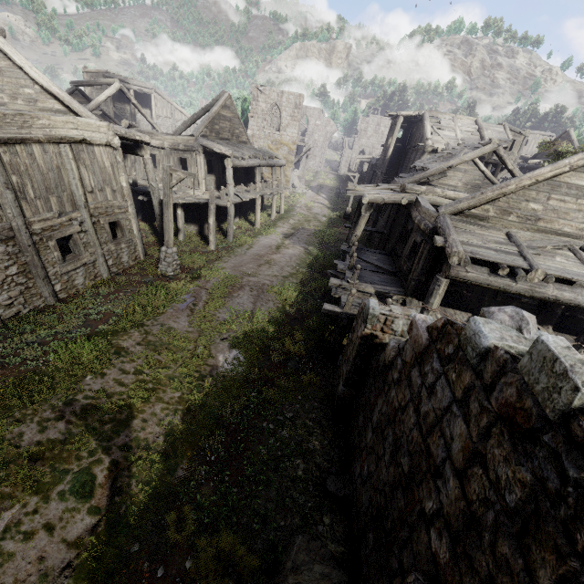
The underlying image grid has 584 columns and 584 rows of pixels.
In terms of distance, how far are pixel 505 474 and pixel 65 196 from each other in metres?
13.5

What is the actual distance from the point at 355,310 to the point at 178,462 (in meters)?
6.43

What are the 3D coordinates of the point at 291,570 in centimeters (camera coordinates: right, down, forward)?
(-1, 457, 479)

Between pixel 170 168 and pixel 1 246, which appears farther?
pixel 170 168

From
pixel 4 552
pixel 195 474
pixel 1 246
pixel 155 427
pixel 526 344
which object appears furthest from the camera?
pixel 1 246

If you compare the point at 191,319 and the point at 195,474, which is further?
the point at 191,319

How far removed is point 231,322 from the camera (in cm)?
1024

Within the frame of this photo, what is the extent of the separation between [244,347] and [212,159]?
15.3 meters

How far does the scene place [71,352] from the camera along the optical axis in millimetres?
8281

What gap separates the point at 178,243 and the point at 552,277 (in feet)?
56.1

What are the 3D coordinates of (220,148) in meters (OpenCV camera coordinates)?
(-4.38, -8.78, 17.84)

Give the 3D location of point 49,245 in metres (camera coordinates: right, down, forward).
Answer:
(-8.26, -1.57, 9.96)

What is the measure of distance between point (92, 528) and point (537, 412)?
21.6 ft

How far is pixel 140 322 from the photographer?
10.0 metres

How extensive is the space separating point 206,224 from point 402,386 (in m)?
18.3

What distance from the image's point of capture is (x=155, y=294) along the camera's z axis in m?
11.1

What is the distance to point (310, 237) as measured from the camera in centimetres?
2334

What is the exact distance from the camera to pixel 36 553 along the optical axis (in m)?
4.52

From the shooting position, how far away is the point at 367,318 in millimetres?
6238

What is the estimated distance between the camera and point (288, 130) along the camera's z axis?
3509cm

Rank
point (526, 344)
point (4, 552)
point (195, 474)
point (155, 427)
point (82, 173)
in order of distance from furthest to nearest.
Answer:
1. point (82, 173)
2. point (155, 427)
3. point (195, 474)
4. point (4, 552)
5. point (526, 344)

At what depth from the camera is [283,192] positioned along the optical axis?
26.8 metres

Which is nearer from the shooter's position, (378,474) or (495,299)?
(378,474)
